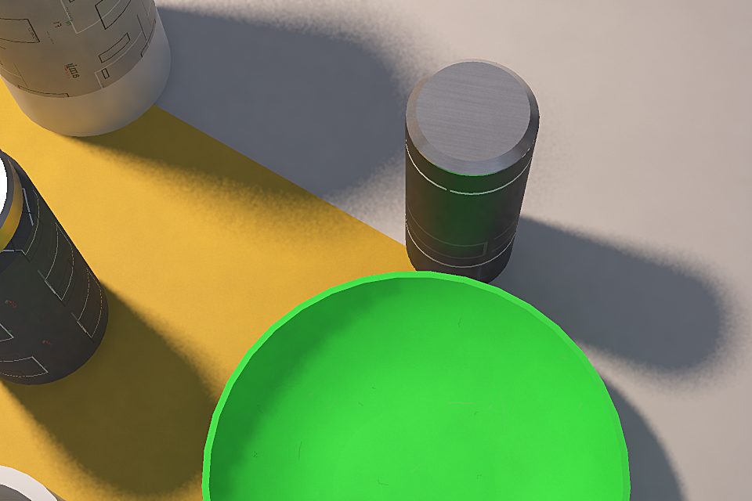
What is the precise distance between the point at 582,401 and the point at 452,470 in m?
0.068

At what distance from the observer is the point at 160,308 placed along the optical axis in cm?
56.0

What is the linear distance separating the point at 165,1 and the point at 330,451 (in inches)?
10.78

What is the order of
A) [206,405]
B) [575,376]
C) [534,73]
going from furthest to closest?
1. [534,73]
2. [206,405]
3. [575,376]

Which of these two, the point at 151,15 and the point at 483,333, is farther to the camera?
the point at 151,15

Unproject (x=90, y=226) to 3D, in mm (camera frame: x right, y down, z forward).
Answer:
(-146, -12, 579)

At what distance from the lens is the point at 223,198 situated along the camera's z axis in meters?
0.583

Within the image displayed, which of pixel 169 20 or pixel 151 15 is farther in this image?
pixel 169 20

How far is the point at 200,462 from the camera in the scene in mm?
530

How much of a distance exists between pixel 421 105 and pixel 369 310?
0.388ft

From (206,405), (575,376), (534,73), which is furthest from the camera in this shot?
(534,73)

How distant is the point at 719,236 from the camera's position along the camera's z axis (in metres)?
0.570

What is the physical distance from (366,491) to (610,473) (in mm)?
110

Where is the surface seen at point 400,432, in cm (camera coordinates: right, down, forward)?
(1.2, 8.5, 52.9)

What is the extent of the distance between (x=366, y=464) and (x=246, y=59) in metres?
0.234

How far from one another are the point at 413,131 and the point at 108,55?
0.181 m

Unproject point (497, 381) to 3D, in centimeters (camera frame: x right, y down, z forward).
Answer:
(5.7, 6.1, 52.9)

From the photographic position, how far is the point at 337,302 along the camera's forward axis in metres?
0.519

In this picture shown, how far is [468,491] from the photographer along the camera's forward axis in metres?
0.517

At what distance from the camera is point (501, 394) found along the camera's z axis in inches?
20.82

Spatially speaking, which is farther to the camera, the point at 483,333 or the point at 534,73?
the point at 534,73

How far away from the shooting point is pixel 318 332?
52.4 cm

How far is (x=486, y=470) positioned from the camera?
1.708ft
